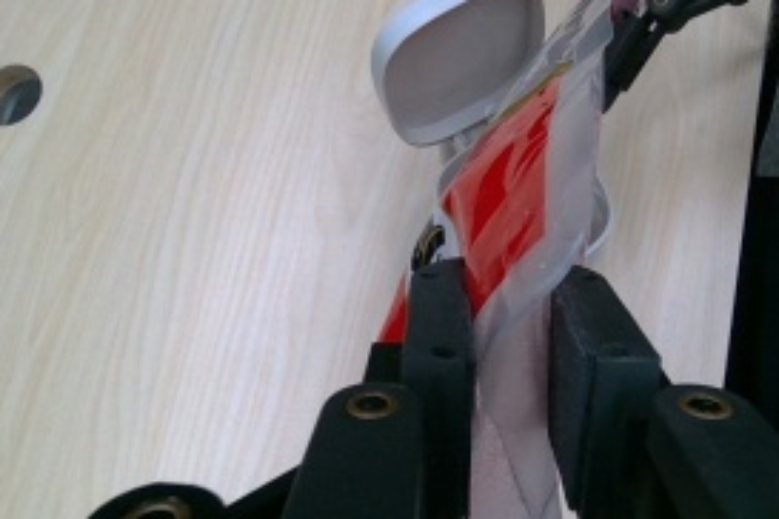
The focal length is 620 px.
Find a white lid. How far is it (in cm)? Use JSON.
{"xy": [455, 44], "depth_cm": 25.1}
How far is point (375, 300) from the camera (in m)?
0.386
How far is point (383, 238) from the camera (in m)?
0.395
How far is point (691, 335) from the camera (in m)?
0.367
